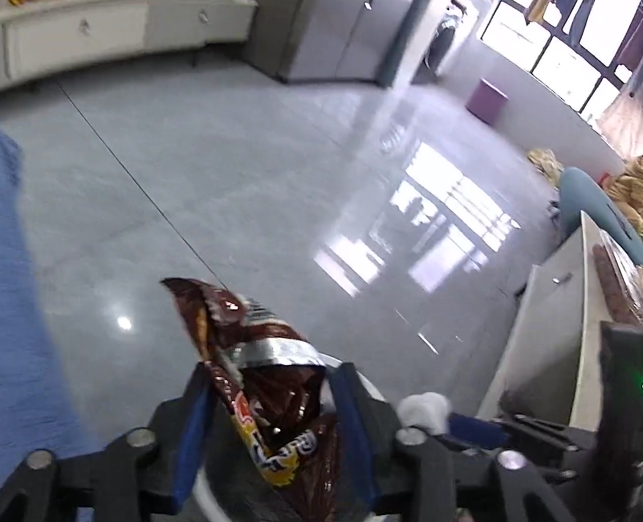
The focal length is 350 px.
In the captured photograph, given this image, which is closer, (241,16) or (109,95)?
(109,95)

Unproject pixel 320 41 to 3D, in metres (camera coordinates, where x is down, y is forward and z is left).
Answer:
(-1.106, 1.519, -0.028)

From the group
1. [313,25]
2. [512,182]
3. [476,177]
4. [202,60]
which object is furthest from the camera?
[512,182]

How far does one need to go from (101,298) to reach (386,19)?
2.073m

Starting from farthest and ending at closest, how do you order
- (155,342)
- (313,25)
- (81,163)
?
(313,25), (81,163), (155,342)

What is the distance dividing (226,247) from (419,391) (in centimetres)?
58.3

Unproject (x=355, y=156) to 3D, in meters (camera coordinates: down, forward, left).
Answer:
(-0.422, 1.370, -0.143)

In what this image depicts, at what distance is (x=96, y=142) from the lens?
2.937ft

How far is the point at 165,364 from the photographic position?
1.943ft

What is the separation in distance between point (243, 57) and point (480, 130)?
2.013 metres

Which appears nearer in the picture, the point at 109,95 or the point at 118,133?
the point at 118,133

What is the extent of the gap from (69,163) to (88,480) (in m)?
1.068

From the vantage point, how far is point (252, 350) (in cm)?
11.8

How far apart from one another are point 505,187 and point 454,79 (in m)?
1.846

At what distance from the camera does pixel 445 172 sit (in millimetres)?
1651

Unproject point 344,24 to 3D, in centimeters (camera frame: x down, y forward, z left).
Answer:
(-124.0, 153.1, -16.2)

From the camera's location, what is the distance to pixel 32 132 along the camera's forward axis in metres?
0.823

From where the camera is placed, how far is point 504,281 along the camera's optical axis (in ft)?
4.085

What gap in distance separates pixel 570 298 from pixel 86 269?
43.26 inches

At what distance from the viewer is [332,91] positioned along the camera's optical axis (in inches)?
70.72

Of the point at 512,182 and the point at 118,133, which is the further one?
the point at 512,182

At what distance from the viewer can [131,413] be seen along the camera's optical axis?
0.506 metres

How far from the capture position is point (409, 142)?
1715 millimetres
